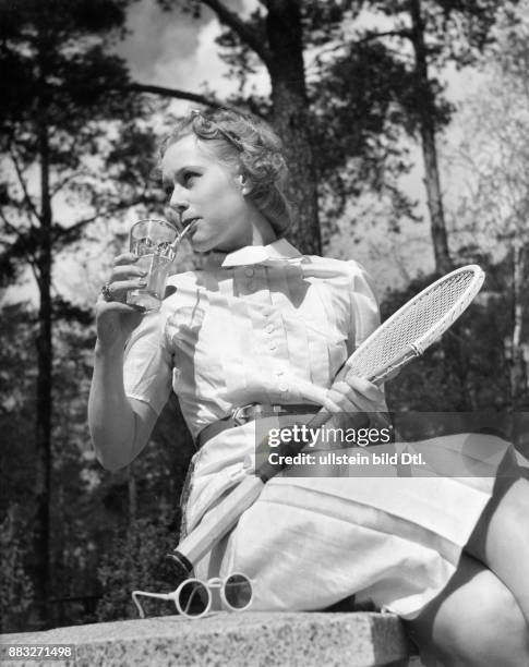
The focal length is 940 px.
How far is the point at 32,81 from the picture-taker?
9430 millimetres

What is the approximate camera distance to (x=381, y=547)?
1.54 metres

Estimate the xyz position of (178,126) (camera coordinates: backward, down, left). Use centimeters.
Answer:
(-245, -54, 22)

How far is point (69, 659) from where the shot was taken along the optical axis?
1.41 metres

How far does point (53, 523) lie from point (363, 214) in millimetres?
21015

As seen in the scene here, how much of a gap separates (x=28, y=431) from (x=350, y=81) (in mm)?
15417

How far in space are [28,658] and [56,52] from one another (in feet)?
29.7

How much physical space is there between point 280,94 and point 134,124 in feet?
12.3

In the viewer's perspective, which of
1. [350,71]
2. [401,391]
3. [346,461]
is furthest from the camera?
[401,391]

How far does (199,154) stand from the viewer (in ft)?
7.80

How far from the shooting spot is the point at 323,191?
9.74 meters

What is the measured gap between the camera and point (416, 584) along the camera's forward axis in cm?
153

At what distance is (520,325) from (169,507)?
5.27 m

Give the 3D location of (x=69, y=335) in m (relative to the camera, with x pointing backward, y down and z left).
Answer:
(-13.53, 0.02, 2.80)

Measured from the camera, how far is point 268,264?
2318 millimetres

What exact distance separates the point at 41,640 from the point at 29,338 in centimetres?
1514

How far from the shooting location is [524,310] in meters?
12.3

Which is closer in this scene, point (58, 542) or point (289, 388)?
point (289, 388)

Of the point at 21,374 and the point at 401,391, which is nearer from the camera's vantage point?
the point at 401,391

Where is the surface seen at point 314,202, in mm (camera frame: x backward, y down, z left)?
(-6648, -926, -354)

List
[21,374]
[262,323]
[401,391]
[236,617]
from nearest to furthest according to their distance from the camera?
[236,617] < [262,323] < [401,391] < [21,374]

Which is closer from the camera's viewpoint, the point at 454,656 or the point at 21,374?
the point at 454,656

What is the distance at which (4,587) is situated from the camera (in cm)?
984
